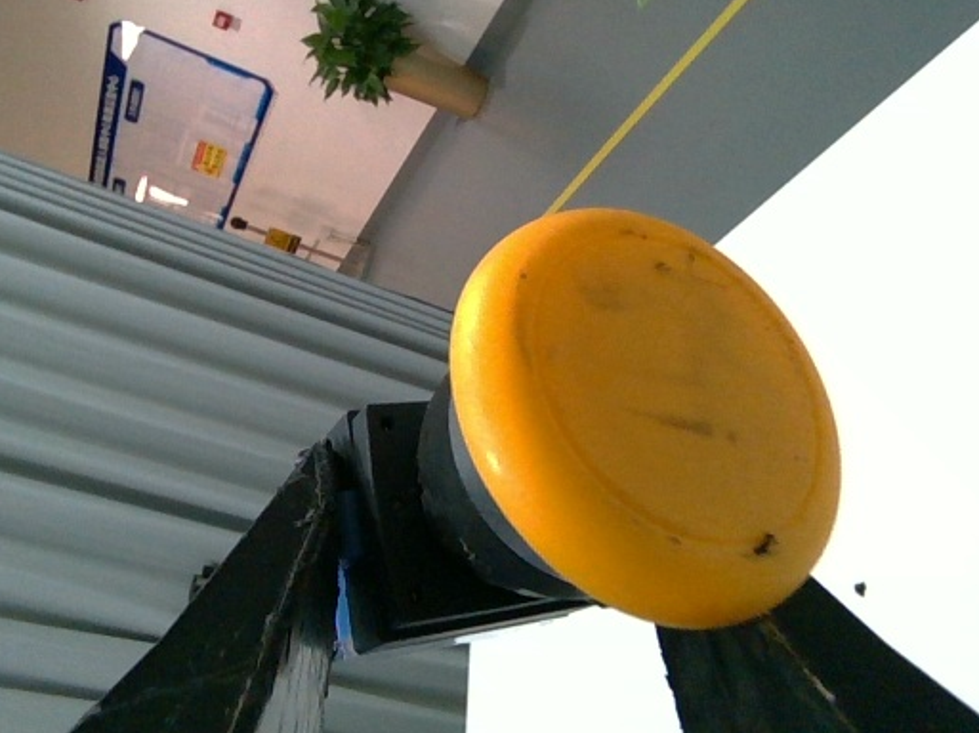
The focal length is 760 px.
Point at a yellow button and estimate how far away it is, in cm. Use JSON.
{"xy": [645, 418], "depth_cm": 6.2}
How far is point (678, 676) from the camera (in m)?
0.09
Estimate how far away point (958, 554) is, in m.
0.35
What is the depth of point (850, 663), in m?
0.07
